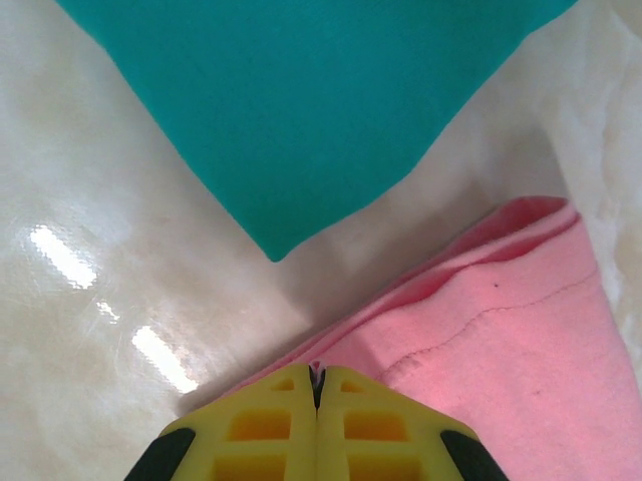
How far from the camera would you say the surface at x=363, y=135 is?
3.1in.
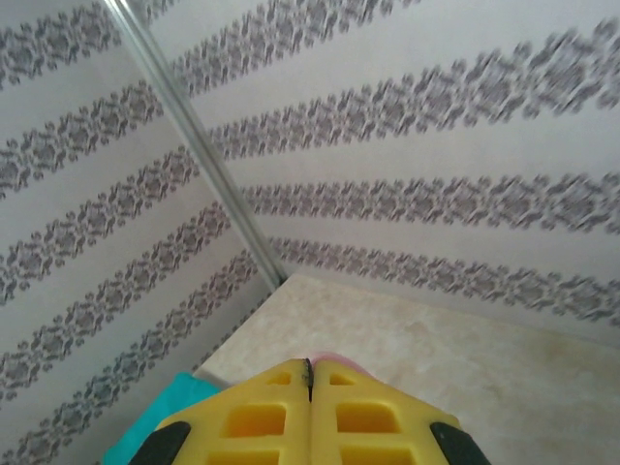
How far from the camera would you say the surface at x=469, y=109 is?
15.8in.
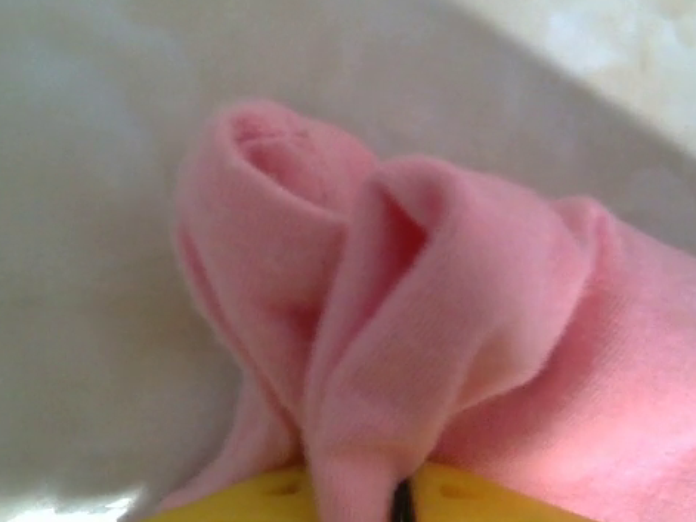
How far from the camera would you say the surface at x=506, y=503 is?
2.9in.
